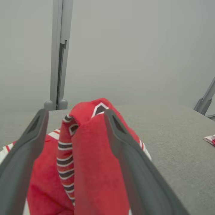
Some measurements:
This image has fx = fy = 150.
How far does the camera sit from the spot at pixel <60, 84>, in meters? roughly 0.605 meters
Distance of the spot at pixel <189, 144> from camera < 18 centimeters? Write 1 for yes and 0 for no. 0
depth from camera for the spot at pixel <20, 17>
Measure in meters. roughly 0.418 meters
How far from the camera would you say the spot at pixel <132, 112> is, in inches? roughly 16.5 inches
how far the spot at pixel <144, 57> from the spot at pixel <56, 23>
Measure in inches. roughly 17.0 inches
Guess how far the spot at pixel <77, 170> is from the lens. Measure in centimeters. roughly 12.0 centimeters
